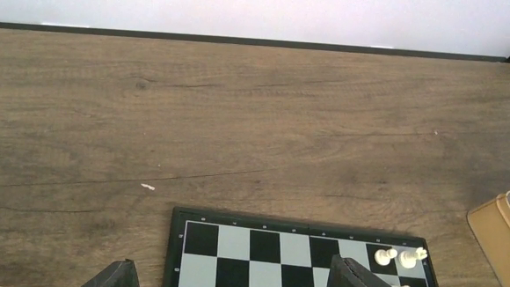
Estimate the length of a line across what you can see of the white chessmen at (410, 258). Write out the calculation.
True size ≈ 2.7 cm
Edge pixels: (400, 261), (427, 255)
Apparent size = √((427 − 400)² + (261 − 255)²) = 28 px
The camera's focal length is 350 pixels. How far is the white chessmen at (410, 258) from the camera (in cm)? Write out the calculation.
Depth = focal length × true size / apparent size = 350 × 2.7 / 28 = 33.8 cm
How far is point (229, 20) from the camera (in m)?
0.529
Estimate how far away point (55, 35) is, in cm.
45.5
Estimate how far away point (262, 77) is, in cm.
49.8
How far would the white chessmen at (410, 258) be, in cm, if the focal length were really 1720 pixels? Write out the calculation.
Depth = focal length × true size / apparent size = 1720 × 2.7 / 28 = 165.9 cm
